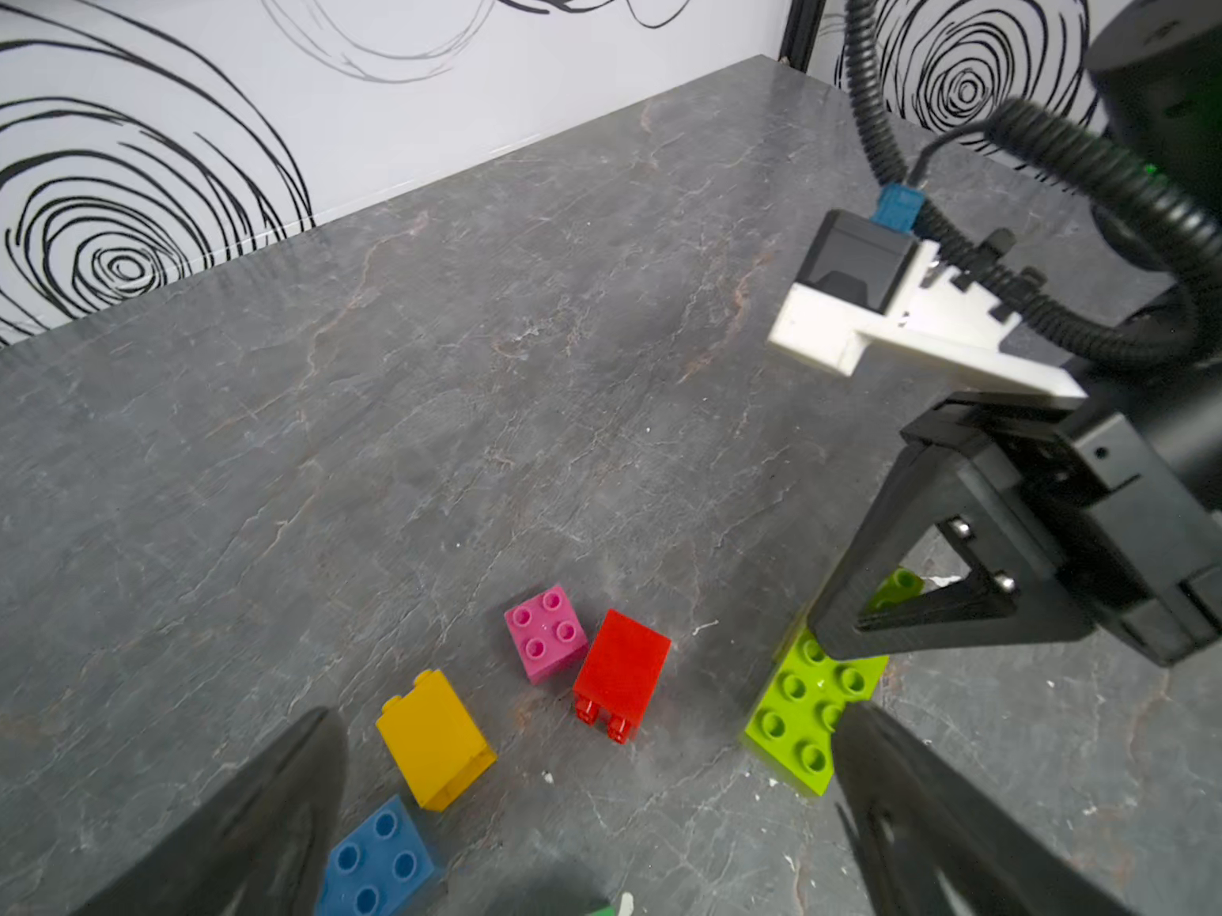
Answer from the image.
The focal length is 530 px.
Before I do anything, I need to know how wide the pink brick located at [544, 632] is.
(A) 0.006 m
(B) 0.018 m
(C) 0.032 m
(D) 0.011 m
(C) 0.032 m
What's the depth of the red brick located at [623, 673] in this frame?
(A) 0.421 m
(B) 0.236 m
(B) 0.236 m
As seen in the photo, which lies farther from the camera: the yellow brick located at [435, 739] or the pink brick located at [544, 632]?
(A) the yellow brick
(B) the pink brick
(B) the pink brick
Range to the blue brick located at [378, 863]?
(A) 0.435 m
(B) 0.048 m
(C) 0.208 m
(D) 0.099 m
(C) 0.208 m
